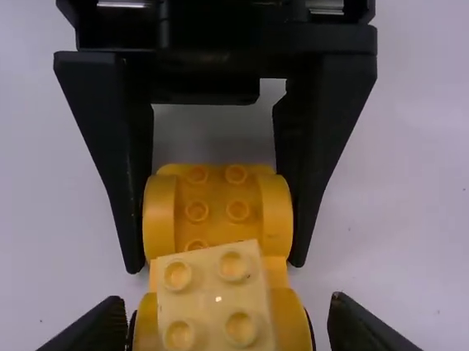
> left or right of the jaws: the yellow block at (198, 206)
Left, judging by the image.
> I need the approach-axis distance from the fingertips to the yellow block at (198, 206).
Estimated 1.6 in.
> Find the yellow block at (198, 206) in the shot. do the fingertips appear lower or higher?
In the shot, the fingertips appear lower than the yellow block at (198, 206).
